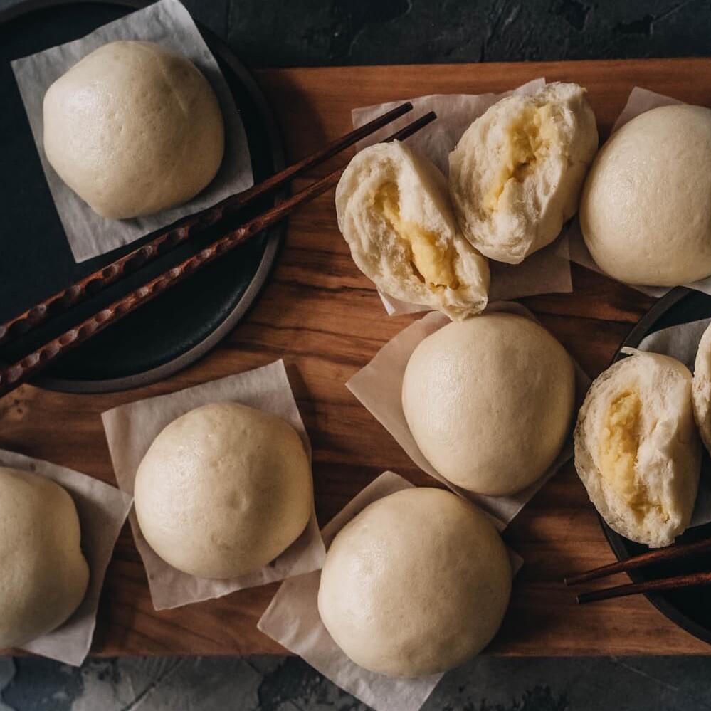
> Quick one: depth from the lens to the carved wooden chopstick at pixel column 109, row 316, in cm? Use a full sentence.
The distance from the camera to the carved wooden chopstick at pixel column 109, row 316 is 42.7 centimetres.
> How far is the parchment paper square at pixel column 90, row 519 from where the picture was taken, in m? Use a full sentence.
Measured from the camera, the parchment paper square at pixel column 90, row 519 is 0.446 metres away.
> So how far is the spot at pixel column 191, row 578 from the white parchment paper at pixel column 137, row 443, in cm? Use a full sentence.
Measured in 3D, the distance from the spot at pixel column 191, row 578 to the white parchment paper at pixel column 137, row 443 is 5.4 centimetres.
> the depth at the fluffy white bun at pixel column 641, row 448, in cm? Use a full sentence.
Along the camera's viewing axis, the fluffy white bun at pixel column 641, row 448 is 41.1 centimetres out.
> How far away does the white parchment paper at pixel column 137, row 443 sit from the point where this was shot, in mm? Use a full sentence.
The distance from the camera to the white parchment paper at pixel column 137, row 443 is 445 millimetres.
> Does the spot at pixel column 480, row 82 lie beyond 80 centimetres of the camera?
No
